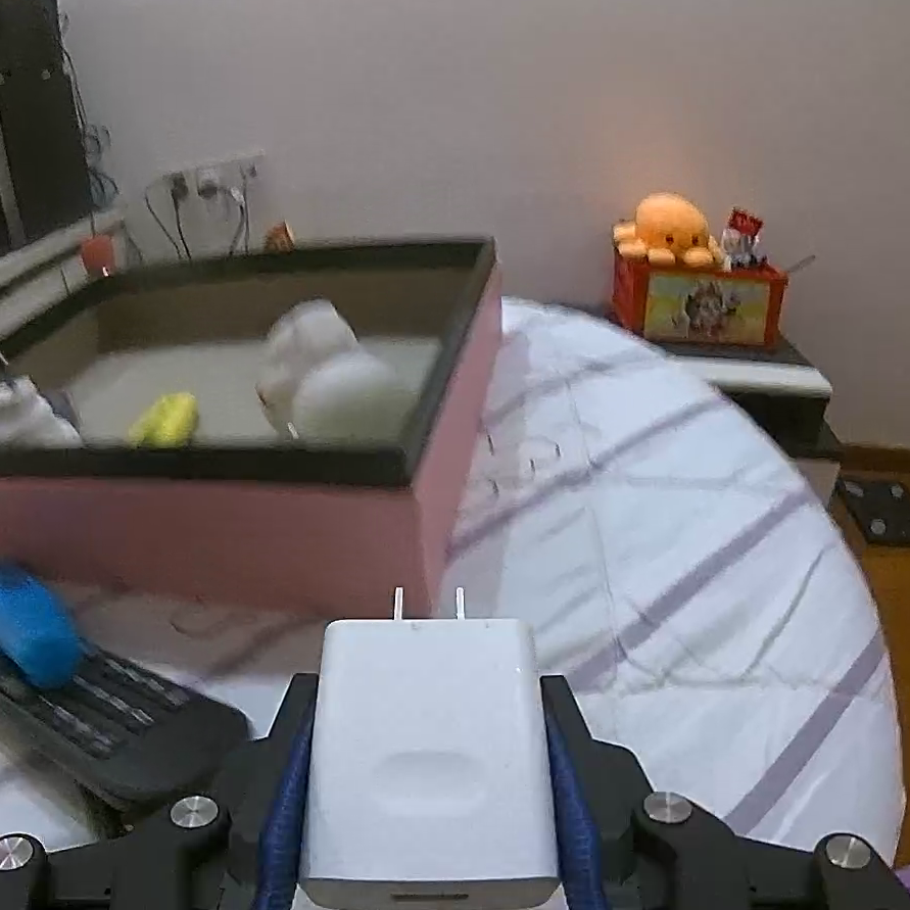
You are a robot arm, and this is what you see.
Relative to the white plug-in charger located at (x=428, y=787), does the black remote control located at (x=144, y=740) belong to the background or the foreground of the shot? the background
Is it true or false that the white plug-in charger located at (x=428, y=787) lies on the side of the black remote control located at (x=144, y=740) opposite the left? true
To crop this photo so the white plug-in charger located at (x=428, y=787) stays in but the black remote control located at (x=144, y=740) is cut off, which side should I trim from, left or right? left
